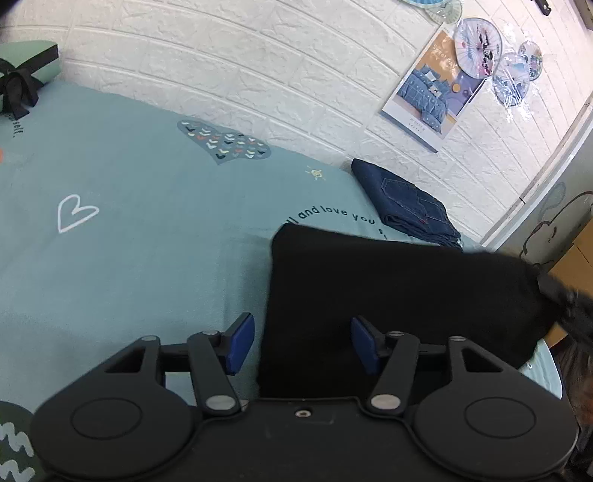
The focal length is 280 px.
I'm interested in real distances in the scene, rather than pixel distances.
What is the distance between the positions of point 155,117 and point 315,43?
31.2 centimetres

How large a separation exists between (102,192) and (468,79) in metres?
0.714

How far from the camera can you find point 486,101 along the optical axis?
50.9 cm

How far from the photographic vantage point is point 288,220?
0.329 metres

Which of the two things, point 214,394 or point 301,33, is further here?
point 301,33

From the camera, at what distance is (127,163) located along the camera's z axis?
266mm

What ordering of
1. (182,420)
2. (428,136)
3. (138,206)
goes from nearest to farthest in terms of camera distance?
(182,420)
(138,206)
(428,136)

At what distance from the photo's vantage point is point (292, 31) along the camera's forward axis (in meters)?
0.402

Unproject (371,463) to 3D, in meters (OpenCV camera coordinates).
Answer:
(0.014, 0.042, 0.039)

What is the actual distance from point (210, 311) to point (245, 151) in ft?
0.934

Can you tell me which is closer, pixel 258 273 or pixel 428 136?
pixel 258 273

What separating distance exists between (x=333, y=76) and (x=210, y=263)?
0.439 m

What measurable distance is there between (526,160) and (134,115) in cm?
103.2

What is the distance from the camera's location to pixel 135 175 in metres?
0.260

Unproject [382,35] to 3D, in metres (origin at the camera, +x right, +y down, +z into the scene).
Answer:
(0.163, -0.402, 0.413)

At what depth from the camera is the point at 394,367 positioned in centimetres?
7.3

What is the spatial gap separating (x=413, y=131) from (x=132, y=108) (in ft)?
1.885

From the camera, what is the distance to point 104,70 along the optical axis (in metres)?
0.370

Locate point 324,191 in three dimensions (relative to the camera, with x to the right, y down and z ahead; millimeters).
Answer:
(43, -78, 435)

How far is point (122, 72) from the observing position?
0.386 meters

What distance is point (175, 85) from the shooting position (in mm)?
436

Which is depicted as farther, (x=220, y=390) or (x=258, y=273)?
(x=258, y=273)

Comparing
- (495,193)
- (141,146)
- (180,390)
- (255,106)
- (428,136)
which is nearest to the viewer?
(180,390)
